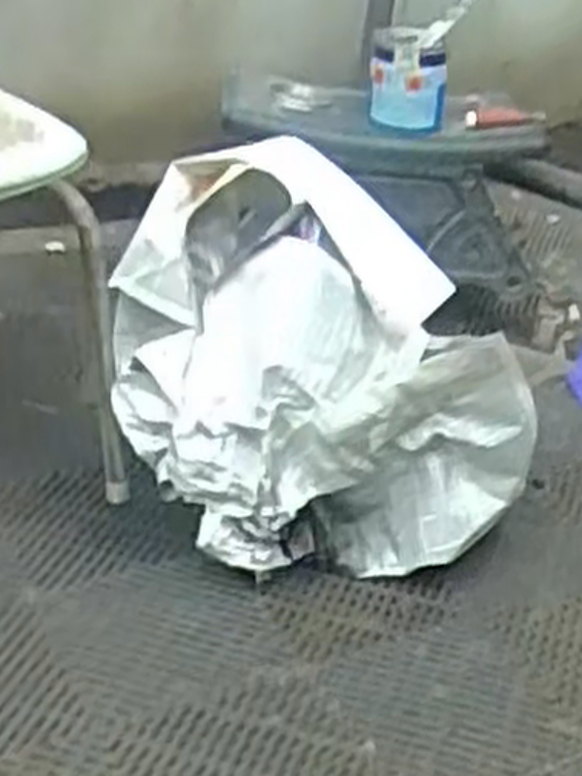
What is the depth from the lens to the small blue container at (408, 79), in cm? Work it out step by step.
Edge pixels: (408, 26), (408, 131)
Actual span parallel to the image plane ≈ 13.8 cm
Span in the image = 131 - 26 = 105 px
Focal length ≈ 1200 px
Distance from the camera = focal length * actual span / span in the image = 1200 * 13.8 / 105 = 157.7 cm
